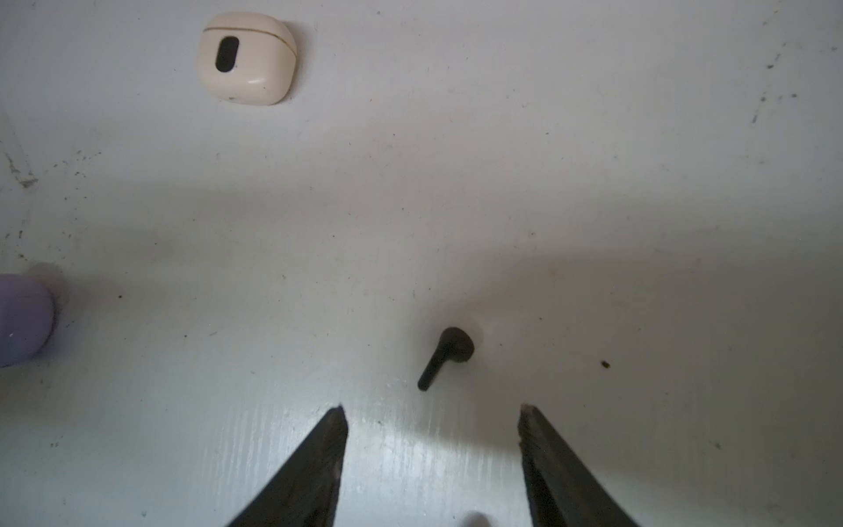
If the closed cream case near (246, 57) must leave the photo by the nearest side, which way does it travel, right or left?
Left.

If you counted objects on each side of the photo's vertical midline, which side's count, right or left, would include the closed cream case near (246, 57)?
Left.

